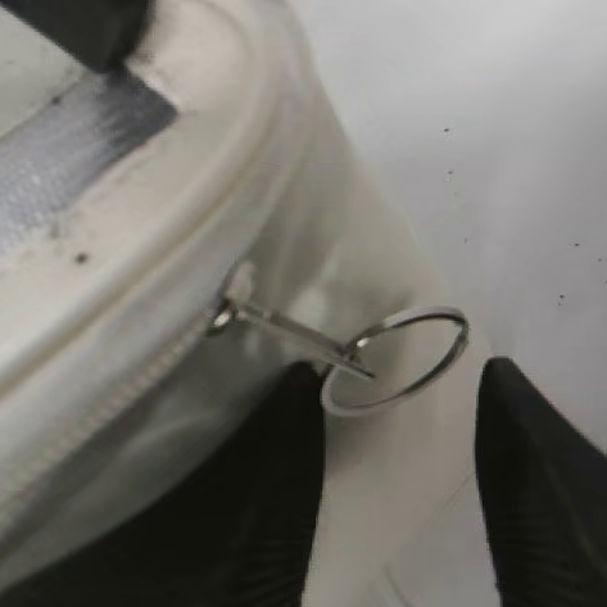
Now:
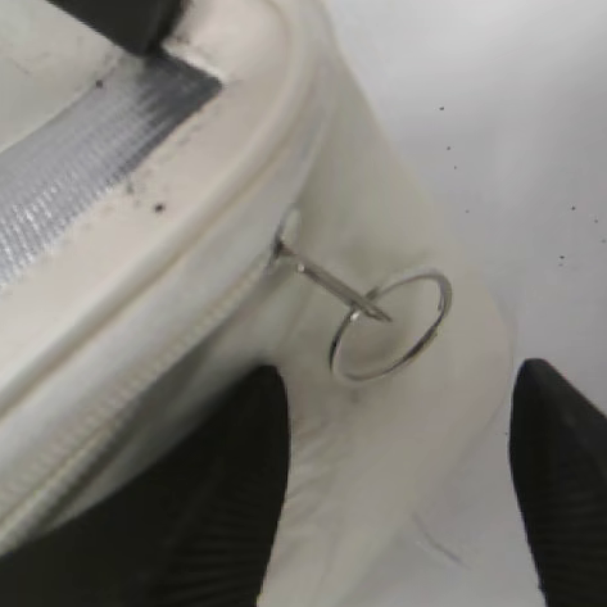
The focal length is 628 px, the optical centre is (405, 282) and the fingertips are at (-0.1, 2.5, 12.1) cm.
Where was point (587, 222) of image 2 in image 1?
[590, 259]
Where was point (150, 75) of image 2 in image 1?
[108, 95]
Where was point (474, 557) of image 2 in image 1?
out of view
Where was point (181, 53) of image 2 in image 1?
[142, 73]
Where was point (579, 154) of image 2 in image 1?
[586, 184]
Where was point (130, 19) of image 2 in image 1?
[86, 33]
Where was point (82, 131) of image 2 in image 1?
[25, 156]
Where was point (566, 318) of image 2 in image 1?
[561, 364]
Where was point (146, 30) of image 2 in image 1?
[102, 48]
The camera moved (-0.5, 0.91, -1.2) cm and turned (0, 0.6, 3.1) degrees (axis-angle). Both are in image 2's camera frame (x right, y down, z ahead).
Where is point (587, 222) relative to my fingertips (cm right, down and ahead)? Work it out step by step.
Same point in image 1: (590, 259)
Lens distortion: small
Corrected for the turn = (590, 259) rotated by (0, -0.6, -3.1) degrees = (581, 249)
Shift in y = 249 - 222 = 27 px
Pixels from centre = 249 - 282 = -33 px
Depth = (focal length * move down - pixels from centre * move ahead) / shift = (628 * 0.91 - (-33) * (-1.2)) / 27 = (571.48 - 39.6) / 27 = 531.88 / 27 = 19.7 cm
Right of the camera = (x - centre x) * depth / focal length = (587 - 405) * 19.7 / 628 = 5.7 cm
Down from the camera = (y - centre y) * depth / focal length = (222 - 282) * 19.7 / 628 = -1.9 cm
From the fingertips = (right, down, depth) - fingertips = (5.7, -1.9, 19.7) - (-0.1, 2.5, 12.1) = (5.8, -4.4, 7.6) cm
Between the fingers? no
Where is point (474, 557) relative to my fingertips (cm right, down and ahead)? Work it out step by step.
Same point in image 1: out of view, so can't triangulate
Estimated depth ≈ 16.9 cm
Right of the camera = (x - centre x) * depth / focal length = (474 - 405) * 16.9 / 628 = 1.9 cm
Down from the camera = (y - centre y) * depth / focal length = (557 - 282) * 16.9 / 628 = 7.4 cm
From the fingertips = (right, down, depth) - fingertips = (1.9, 7.4, 16.9) - (-0.1, 2.5, 12.1) = (2.0, 4.9, 4.8) cm
Between the fingers? no
